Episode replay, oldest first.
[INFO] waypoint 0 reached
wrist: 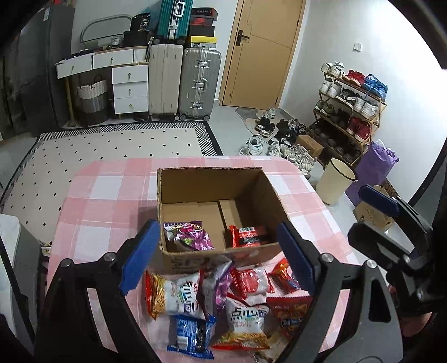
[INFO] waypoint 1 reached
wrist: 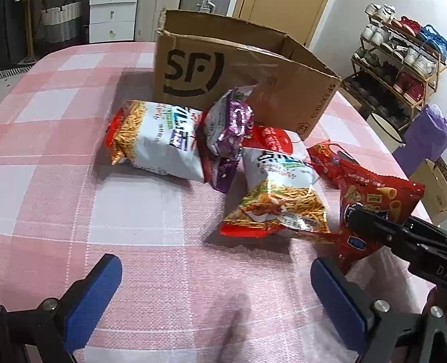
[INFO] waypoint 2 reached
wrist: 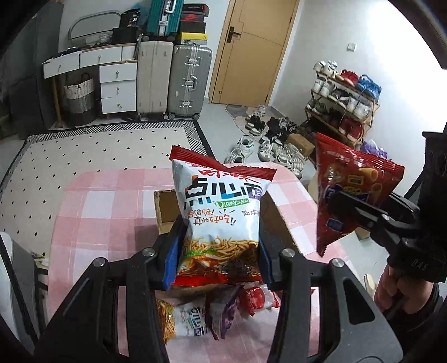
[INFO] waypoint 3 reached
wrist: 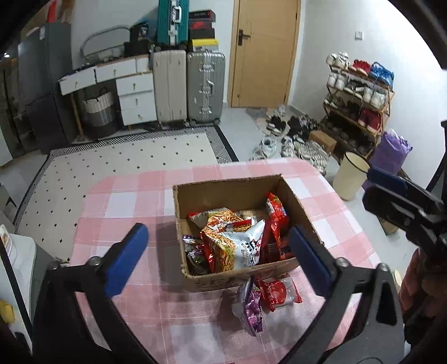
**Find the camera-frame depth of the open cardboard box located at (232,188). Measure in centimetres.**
Measured from the camera, the open cardboard box located at (232,188) is 38 cm away.

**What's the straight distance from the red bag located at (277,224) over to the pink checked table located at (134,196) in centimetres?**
The red bag located at (277,224) and the pink checked table located at (134,196) are 39 cm apart.

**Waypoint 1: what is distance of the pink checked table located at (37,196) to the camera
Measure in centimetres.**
From where the picture was taken, the pink checked table located at (37,196) is about 18 cm away.

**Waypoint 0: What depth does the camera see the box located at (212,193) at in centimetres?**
The estimated depth of the box located at (212,193) from the camera is 45 cm.

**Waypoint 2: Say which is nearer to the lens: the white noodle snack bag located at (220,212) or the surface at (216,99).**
Comparing the white noodle snack bag located at (220,212) and the surface at (216,99), the smaller distance from the camera belongs to the white noodle snack bag located at (220,212).

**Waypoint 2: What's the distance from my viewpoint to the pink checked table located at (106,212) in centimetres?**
The pink checked table located at (106,212) lies at roughly 41 cm from the camera.

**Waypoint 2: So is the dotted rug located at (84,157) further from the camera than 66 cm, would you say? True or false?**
True.

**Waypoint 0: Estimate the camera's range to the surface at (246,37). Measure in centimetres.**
The camera is separated from the surface at (246,37) by 198 cm.

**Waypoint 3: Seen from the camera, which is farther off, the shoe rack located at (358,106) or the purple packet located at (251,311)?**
Comparing the shoe rack located at (358,106) with the purple packet located at (251,311), the object at greater depth is the shoe rack.

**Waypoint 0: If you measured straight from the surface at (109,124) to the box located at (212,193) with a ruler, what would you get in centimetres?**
The 3D distance between the surface at (109,124) and the box located at (212,193) comes to 201 cm.

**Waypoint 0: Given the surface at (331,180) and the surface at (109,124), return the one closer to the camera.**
Between the surface at (331,180) and the surface at (109,124), the one closer to the camera is the surface at (331,180).

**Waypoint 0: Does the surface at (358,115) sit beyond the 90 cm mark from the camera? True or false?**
True.

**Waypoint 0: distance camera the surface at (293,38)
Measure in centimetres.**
The surface at (293,38) appears at a camera distance of 207 cm.

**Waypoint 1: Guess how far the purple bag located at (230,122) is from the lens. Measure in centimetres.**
Looking through the camera, the purple bag located at (230,122) is about 22 cm away.

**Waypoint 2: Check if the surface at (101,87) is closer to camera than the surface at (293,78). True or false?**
True.

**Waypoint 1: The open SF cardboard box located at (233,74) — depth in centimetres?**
Measured from the camera, the open SF cardboard box located at (233,74) is 24 cm away.

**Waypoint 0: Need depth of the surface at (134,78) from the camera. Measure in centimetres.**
Along the camera's viewing axis, the surface at (134,78) is 155 cm out.

